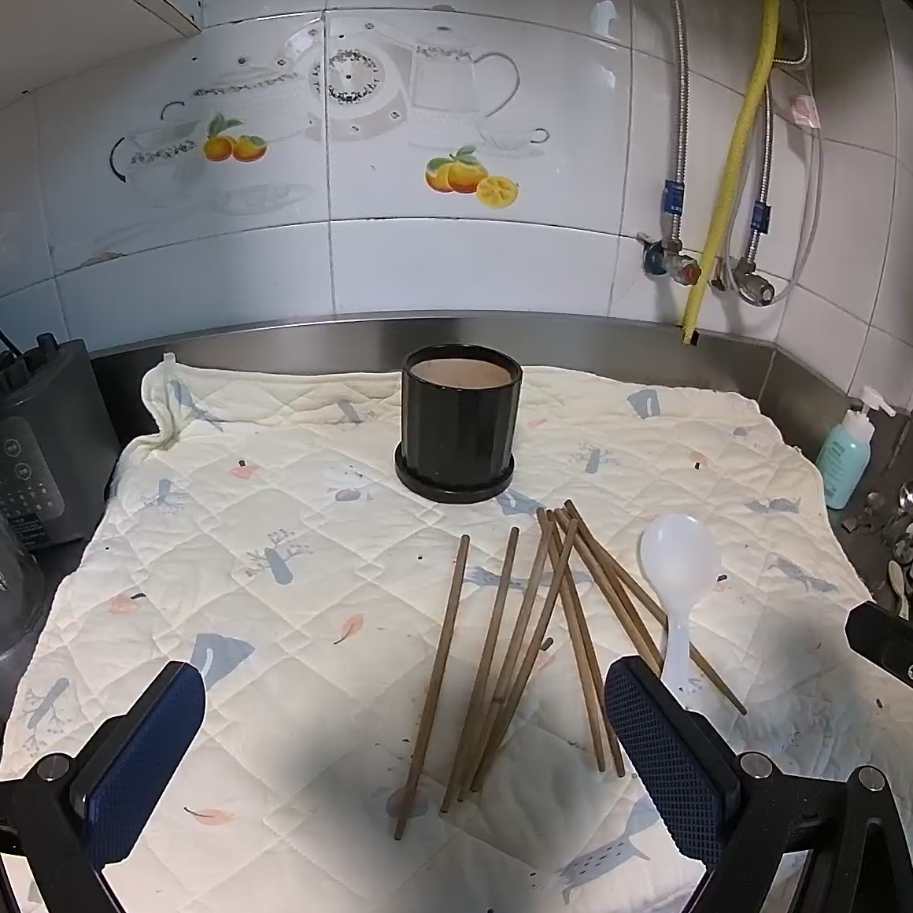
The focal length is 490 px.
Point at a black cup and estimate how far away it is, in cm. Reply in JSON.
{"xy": [460, 391], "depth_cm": 36.2}
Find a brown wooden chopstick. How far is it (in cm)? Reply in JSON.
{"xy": [464, 544], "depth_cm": 38.4}
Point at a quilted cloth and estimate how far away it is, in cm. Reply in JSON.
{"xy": [264, 547], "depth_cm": 38.5}
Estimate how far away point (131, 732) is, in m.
0.075
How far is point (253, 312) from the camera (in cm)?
48.4
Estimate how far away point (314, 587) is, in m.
0.355
